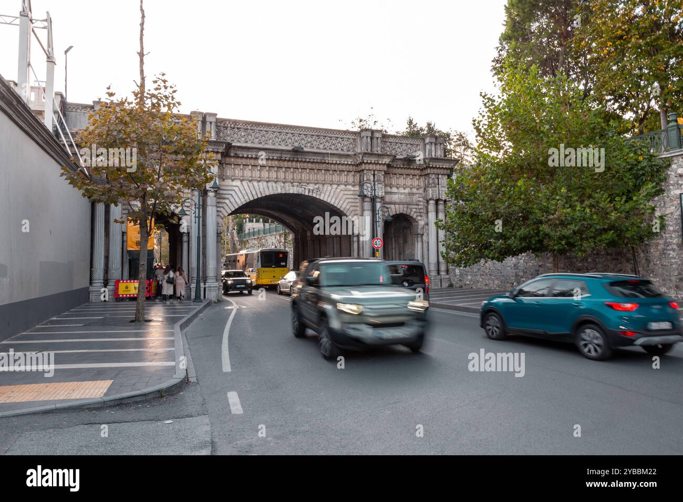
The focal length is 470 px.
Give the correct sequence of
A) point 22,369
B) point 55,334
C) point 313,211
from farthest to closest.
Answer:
point 313,211, point 55,334, point 22,369

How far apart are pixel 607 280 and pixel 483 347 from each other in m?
2.63

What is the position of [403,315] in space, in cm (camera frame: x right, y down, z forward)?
(106, 110, 809)

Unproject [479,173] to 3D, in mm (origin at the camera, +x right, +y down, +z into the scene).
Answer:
(5895, -3300, 20188)

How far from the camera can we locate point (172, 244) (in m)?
38.7

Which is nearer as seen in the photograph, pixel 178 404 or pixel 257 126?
pixel 178 404

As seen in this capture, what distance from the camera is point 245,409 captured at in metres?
5.69

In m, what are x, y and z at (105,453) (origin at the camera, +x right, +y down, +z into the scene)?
(-2.14, 1.84, 4.30)

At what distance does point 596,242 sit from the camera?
1755 centimetres

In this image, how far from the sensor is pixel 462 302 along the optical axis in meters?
20.6

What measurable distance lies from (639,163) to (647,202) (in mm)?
2102

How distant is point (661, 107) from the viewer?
2209 centimetres

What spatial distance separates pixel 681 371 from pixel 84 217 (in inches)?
904

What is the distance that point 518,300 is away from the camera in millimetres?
10117

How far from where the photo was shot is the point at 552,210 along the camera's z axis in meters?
17.5

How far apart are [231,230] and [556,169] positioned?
2389 inches

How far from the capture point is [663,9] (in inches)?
798

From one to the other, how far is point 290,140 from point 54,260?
15.8 meters

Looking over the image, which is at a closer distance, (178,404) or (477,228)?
(178,404)

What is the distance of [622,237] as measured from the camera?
18031mm
